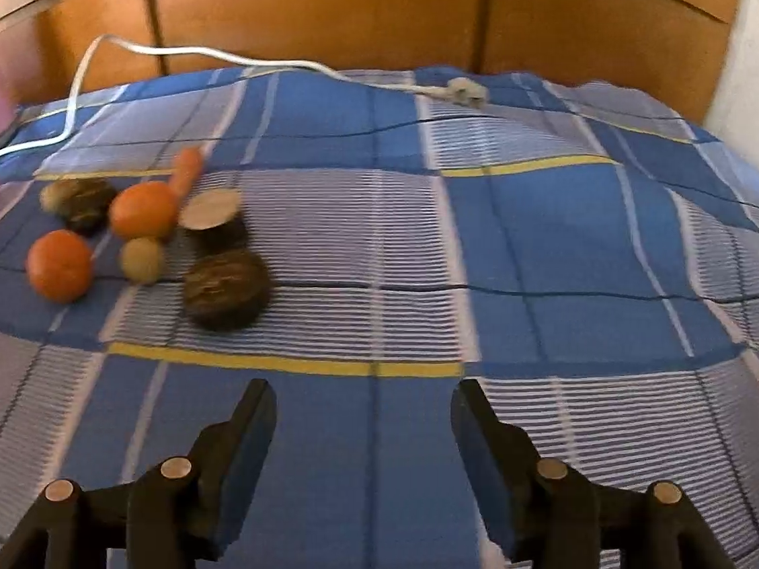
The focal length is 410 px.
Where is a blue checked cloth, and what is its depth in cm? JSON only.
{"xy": [638, 304], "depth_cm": 19.2}
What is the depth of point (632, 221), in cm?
22.6
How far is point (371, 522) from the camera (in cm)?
12.1
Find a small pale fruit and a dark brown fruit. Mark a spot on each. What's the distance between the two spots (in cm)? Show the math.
Small pale fruit: at (142, 255), depth: about 18.6 cm
Dark brown fruit: at (228, 288), depth: about 16.9 cm
Offset across the image: about 5.6 cm
Depth offset = 18.6 - 16.9 = 1.7 cm
Straight-line distance = sqrt(offset across the image^2 + depth offset^2) = sqrt(5.6^2 + 1.7^2) = 5.9 cm
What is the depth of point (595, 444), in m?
0.139
